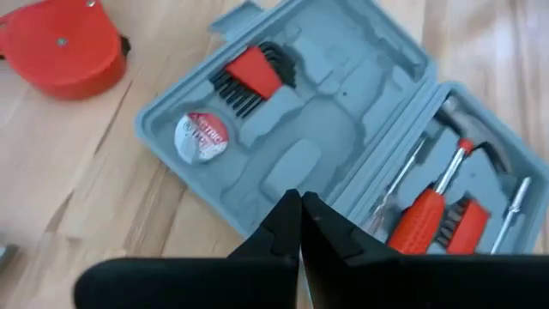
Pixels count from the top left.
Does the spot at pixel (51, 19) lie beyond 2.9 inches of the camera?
yep

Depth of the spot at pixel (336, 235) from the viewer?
Approximately 68 millimeters.

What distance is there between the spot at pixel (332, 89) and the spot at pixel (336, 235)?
Best guess: 157 millimeters.

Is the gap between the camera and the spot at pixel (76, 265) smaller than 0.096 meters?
nope

